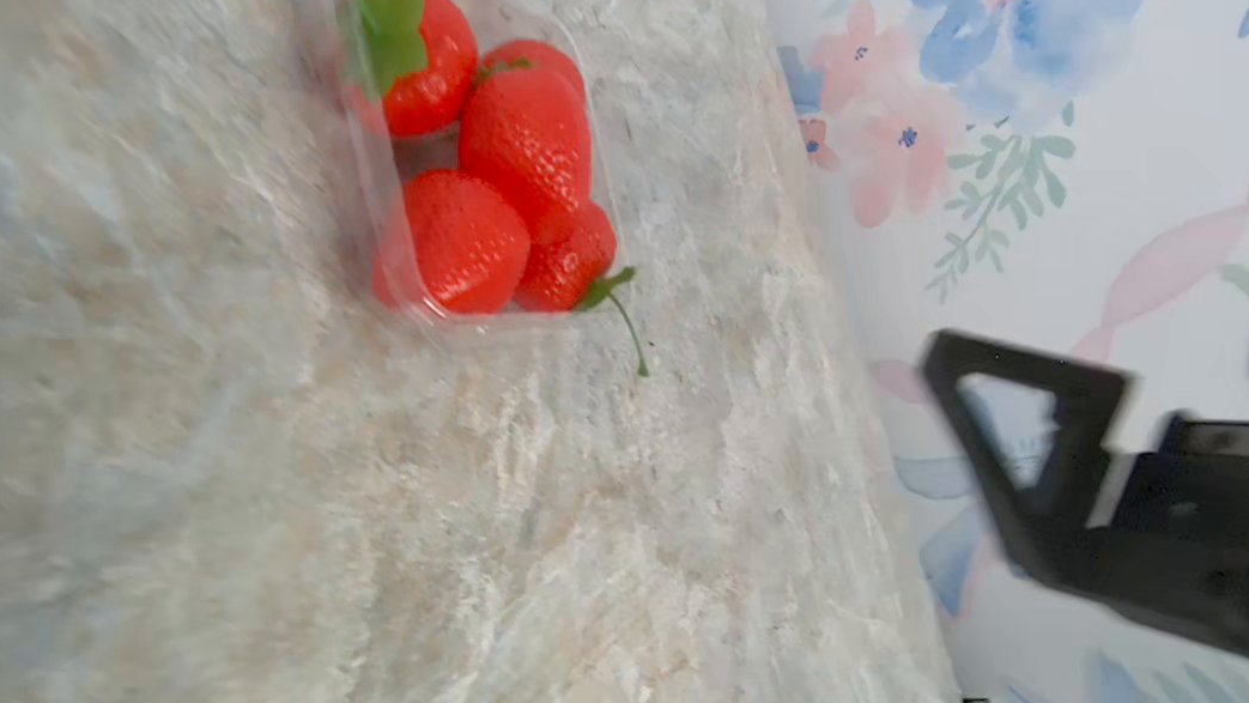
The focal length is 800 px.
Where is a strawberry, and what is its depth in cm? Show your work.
Position in the image: (471, 246)
Endpoints: (434, 303), (481, 181)
Size in the image = √((481 − 434)² + (303 − 181)²) = 131 px
Real size ≈ 3.4 cm
Depth = focal length × real size ÷ size in the image = 800 × 3.4 ÷ 131 = 20.8 cm
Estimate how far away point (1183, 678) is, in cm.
54.9
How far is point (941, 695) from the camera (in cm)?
54.2
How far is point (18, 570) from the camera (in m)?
0.141
